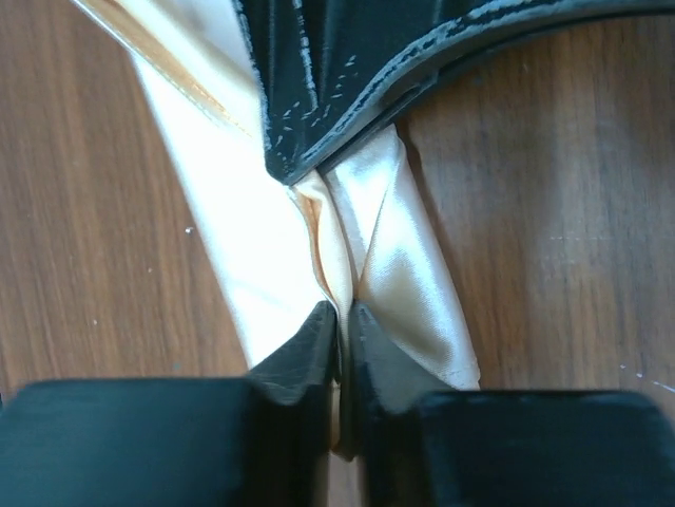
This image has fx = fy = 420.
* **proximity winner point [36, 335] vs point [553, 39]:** point [553, 39]
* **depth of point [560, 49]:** 12.6 cm
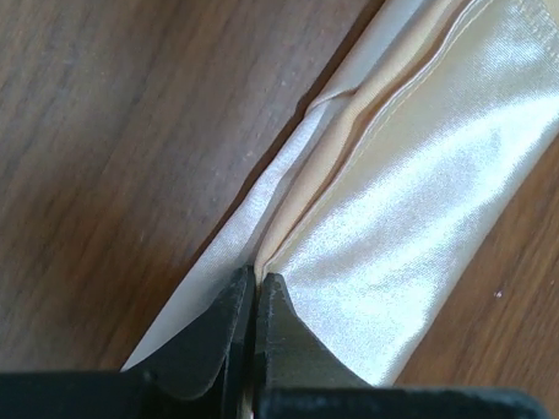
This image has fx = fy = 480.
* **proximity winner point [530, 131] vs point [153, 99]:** point [153, 99]
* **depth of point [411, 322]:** 17.1 cm
